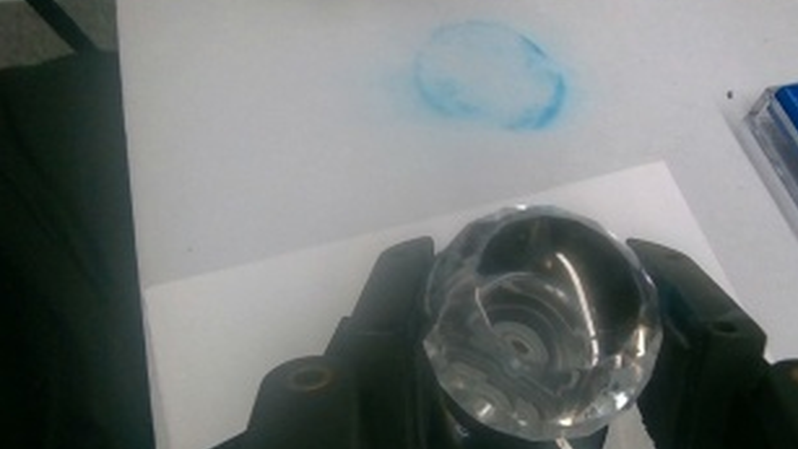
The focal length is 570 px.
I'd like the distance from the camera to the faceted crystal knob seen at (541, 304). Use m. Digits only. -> 0.088
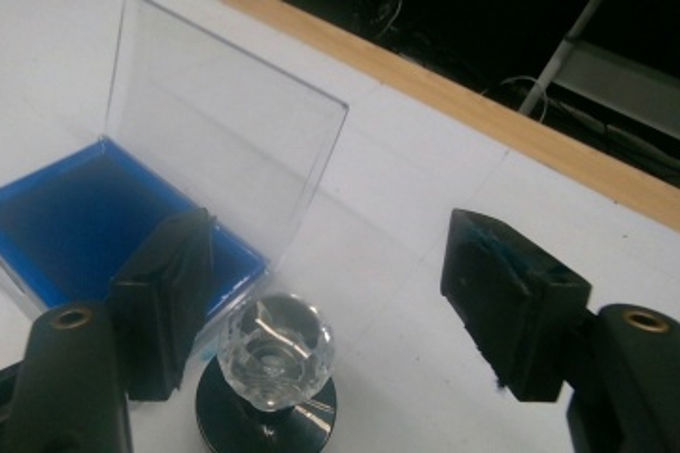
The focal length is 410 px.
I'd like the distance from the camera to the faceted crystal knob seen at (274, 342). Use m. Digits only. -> 0.117
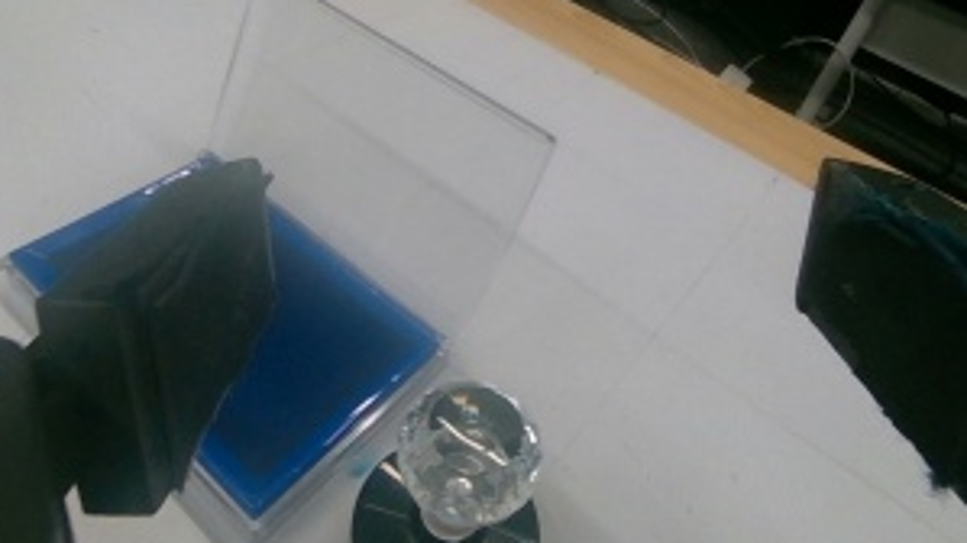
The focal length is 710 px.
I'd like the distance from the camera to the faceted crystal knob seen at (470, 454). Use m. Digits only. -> 0.160
